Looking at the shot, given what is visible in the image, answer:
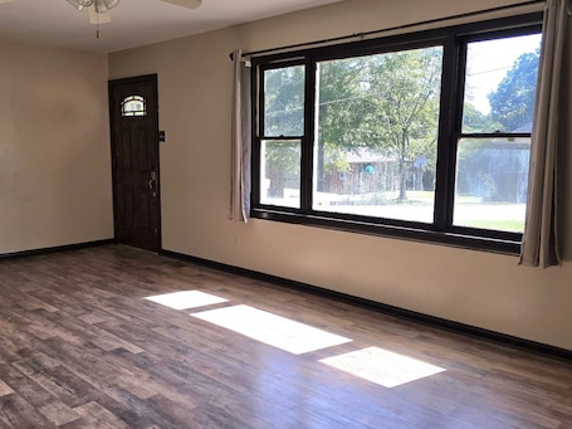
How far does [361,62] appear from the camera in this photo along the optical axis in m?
4.23

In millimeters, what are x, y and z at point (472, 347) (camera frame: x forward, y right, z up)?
(3530, 1268, -916)

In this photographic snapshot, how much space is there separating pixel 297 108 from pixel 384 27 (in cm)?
108

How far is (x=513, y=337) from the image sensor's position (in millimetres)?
3577

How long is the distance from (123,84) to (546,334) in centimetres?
538

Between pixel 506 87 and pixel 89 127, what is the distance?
4.97 m

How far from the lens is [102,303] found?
166 inches

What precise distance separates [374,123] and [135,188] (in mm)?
3530

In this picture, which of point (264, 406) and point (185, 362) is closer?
point (264, 406)

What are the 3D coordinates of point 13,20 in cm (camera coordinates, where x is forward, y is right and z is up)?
(457, -259, 184)

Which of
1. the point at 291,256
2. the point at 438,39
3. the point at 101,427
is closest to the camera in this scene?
the point at 101,427

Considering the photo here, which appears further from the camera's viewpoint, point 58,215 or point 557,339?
point 58,215

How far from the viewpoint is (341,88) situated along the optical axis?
14.4 ft

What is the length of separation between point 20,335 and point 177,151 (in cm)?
291

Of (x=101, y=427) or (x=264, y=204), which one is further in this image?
(x=264, y=204)

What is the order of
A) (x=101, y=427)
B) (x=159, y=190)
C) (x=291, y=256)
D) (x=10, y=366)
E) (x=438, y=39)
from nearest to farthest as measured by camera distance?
(x=101, y=427) → (x=10, y=366) → (x=438, y=39) → (x=291, y=256) → (x=159, y=190)

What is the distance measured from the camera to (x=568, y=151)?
128 inches

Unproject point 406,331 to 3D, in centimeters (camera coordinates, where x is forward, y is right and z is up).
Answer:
(379, 89, -87)

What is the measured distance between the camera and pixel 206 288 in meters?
4.77

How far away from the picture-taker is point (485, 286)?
3.66 m

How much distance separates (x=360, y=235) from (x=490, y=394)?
5.67 feet

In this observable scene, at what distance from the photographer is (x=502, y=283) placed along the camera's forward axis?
358 cm

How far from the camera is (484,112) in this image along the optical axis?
11.9 ft
